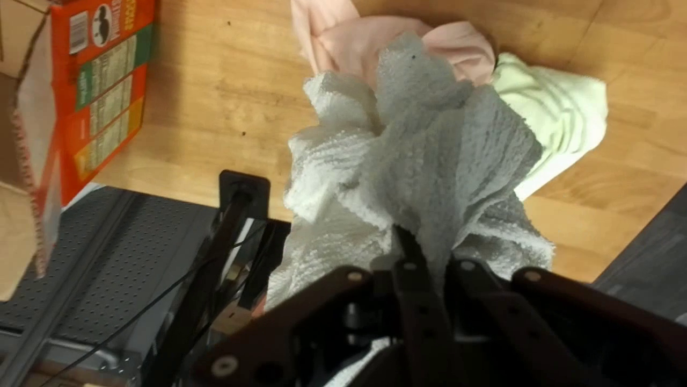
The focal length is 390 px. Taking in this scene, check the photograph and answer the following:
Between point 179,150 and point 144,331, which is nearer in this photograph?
point 179,150

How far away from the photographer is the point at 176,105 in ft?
1.705

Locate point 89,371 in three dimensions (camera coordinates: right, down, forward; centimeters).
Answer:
(-60.7, 41.6, 93.5)

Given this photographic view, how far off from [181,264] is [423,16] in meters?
1.098

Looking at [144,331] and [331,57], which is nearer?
[331,57]

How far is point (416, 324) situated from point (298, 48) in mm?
424

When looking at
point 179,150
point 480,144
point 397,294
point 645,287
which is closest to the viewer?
point 397,294

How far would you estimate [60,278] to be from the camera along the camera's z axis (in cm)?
102.4

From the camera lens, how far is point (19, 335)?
0.910 m

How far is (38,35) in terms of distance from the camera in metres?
0.261

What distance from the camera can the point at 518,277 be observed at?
120mm

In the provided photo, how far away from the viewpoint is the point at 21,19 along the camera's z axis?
461 mm

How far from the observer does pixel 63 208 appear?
0.406 metres

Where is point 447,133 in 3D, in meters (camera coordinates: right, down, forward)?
(0.042, -0.025, 0.160)

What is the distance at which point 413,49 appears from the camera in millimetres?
183

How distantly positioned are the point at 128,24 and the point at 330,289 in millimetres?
406

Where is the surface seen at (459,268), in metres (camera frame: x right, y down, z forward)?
(0.036, 0.023, 0.126)

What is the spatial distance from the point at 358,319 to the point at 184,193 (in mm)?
561

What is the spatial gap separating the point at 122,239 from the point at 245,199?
84.4cm

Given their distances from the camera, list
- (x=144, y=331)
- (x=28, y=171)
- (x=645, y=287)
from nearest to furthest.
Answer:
(x=28, y=171) → (x=144, y=331) → (x=645, y=287)

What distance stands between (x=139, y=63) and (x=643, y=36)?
555 millimetres

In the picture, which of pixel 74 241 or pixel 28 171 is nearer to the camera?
pixel 28 171

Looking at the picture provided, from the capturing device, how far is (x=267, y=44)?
0.458m
